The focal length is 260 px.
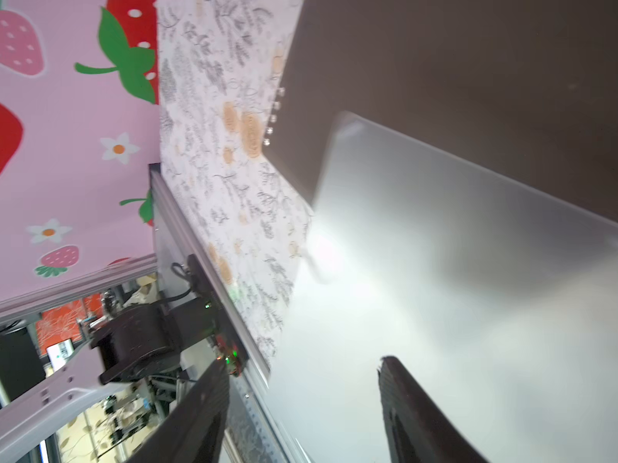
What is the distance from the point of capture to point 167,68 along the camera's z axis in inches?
15.40

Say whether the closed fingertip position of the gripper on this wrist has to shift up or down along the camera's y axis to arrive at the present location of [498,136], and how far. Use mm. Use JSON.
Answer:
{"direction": "up", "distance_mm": 90}

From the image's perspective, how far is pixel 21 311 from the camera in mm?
558

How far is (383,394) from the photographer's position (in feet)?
0.314

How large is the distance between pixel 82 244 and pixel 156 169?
23.8 centimetres

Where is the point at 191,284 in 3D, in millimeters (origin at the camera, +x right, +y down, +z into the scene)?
(-202, 84, 438)

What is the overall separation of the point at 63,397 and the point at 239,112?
35.2 centimetres

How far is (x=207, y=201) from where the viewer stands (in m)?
0.387

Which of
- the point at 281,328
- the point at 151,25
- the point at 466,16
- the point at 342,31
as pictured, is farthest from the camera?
the point at 151,25

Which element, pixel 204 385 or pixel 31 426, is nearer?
pixel 204 385

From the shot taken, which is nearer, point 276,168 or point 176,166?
point 276,168

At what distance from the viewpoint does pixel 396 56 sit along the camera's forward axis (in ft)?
0.471

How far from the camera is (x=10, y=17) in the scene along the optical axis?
12.15 inches

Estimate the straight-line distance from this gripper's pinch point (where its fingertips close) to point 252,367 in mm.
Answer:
329

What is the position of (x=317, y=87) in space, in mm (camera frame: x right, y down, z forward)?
(6, -98, 189)

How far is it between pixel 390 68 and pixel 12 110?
1.728ft

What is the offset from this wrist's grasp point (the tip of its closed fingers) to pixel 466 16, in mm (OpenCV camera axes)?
(71, -139, 21)

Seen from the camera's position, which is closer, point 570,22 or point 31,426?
point 570,22

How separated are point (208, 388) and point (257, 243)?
0.227 metres

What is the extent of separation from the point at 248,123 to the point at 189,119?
163 millimetres

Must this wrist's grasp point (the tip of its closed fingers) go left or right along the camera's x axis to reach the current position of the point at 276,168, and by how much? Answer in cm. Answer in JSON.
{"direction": "left", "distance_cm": 3.0}

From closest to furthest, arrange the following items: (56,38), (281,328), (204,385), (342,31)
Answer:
(204,385), (342,31), (281,328), (56,38)

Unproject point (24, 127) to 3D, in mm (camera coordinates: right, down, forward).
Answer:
(-432, -147, 381)

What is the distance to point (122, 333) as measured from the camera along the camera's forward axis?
0.314 m

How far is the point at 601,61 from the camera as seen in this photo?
90 millimetres

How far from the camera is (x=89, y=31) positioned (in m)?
0.357

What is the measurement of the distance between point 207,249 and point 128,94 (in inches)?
11.16
